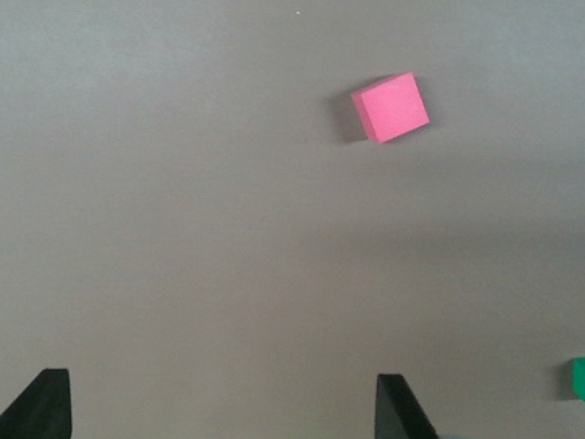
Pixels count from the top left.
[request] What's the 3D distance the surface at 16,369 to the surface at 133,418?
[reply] 17.3 centimeters.
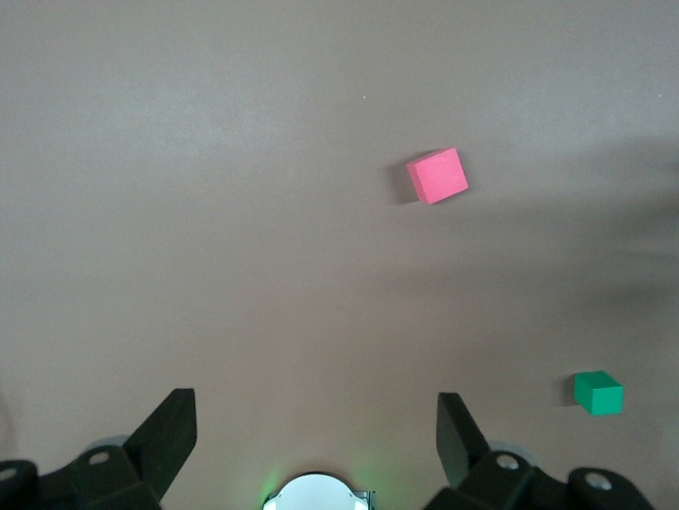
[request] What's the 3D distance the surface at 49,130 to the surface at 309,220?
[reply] 39.6 centimeters.
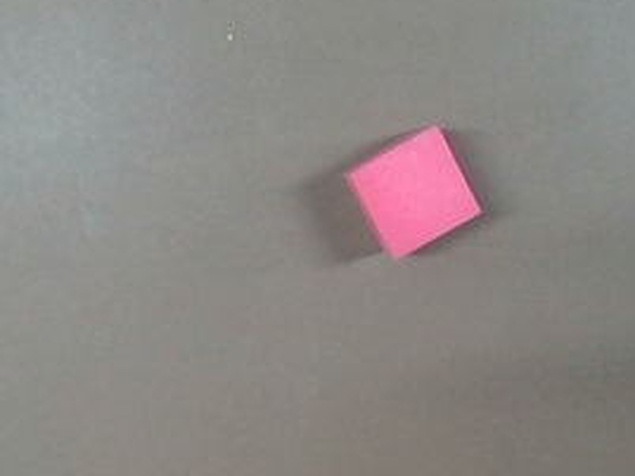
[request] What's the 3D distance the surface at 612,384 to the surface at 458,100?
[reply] 22.0 centimeters.
